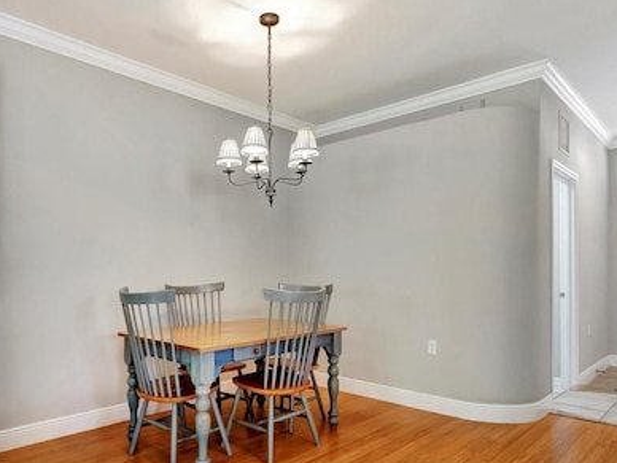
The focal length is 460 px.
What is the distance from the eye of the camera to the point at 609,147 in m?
6.39

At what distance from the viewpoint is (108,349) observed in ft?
10.6

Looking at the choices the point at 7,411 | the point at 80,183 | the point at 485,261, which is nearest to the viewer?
the point at 7,411

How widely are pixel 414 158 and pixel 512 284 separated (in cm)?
133

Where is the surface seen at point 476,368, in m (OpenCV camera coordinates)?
(1.32, 1.11, 3.77)

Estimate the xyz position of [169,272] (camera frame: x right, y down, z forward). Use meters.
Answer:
(-1.19, 0.36, 3.76)

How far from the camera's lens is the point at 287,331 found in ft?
9.34

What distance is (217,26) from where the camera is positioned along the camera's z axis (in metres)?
3.15

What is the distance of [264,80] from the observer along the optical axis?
4120mm

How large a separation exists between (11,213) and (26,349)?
35.5 inches

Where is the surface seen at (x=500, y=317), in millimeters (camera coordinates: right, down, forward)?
(1478, 698, 3775)

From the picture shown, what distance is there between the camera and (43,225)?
2.96 m

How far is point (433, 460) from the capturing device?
2.86 meters

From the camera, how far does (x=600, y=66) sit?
13.4 feet

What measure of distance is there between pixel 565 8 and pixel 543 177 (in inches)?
51.0

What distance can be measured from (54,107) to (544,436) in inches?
165

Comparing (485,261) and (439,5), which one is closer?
(439,5)

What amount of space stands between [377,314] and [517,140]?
1819 millimetres

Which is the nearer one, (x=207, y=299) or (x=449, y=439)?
(x=449, y=439)

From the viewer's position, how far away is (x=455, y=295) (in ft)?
12.9

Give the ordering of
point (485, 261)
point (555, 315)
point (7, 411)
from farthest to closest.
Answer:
point (555, 315)
point (485, 261)
point (7, 411)

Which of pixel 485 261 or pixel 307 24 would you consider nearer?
pixel 307 24

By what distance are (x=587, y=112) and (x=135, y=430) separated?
523cm
